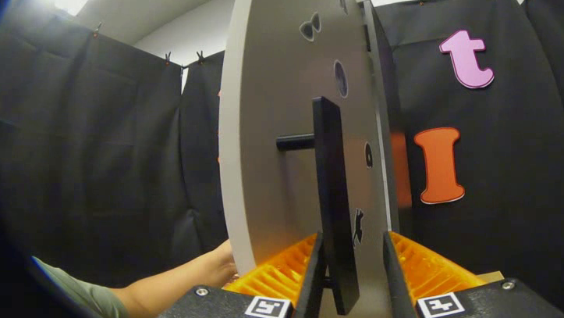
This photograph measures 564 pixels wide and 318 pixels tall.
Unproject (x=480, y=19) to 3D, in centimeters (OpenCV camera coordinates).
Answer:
(65.0, -53.2, 51.6)

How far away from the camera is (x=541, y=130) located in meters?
0.422

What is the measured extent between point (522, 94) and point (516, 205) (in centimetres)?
39.4

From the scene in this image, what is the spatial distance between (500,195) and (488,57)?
0.508 m

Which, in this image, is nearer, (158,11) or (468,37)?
(468,37)

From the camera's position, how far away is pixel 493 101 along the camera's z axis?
1.717 feet

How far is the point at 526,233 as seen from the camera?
45.3 cm

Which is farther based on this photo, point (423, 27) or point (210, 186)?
point (210, 186)

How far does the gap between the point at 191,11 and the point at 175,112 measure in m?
1.515

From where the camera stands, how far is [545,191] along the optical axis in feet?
1.367

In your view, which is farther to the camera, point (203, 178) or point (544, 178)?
point (203, 178)

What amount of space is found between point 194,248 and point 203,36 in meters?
1.756

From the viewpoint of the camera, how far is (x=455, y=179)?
0.607m

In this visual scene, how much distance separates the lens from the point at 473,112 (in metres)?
0.566

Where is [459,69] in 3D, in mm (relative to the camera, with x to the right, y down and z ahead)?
(541, -308, 582)

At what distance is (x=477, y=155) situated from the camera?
56.5cm

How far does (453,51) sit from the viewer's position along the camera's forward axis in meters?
0.587
